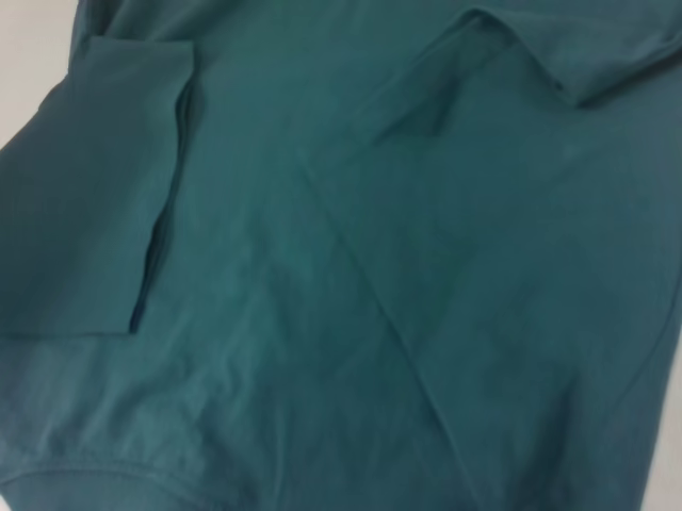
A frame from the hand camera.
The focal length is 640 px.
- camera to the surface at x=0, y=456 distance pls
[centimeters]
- 32 centimeters.
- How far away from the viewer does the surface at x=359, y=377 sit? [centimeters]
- 29 centimeters.
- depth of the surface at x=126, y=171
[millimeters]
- 382 millimeters.
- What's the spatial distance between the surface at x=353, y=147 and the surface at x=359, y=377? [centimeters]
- 12 centimeters.
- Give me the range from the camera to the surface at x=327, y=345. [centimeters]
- 30 centimeters.
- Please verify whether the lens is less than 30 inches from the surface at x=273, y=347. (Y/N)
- Y.
